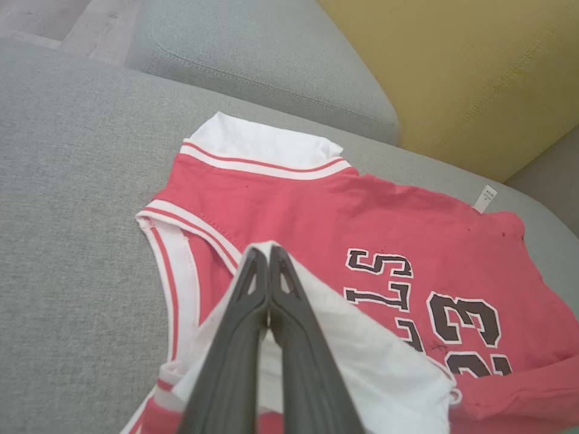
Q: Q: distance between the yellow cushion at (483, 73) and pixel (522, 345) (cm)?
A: Around 53.1 centimeters, point to point.
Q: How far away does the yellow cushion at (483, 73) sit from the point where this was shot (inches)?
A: 23.1 inches from the camera.
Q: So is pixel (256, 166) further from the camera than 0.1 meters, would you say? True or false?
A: True
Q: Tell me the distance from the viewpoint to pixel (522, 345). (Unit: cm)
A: 26.2 centimeters or so.
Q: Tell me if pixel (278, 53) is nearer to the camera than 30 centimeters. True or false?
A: False
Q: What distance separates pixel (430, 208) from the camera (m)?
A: Around 0.338 meters.
